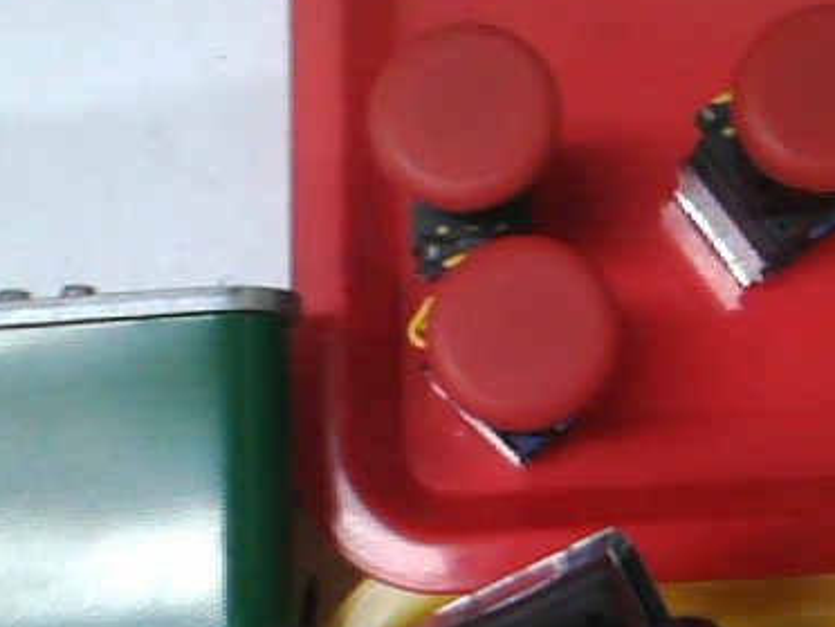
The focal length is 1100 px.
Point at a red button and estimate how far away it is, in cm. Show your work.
Location: (463, 120)
Edges: (369, 117), (557, 117)
Apparent span = 557 - 369 = 188 px
Real span: about 3.7 cm
Depth = focal length * real span / apparent span = 1100 * 3.7 / 188 = 21.6 cm
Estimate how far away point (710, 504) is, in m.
0.261
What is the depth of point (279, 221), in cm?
29.5
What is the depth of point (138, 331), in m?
0.221
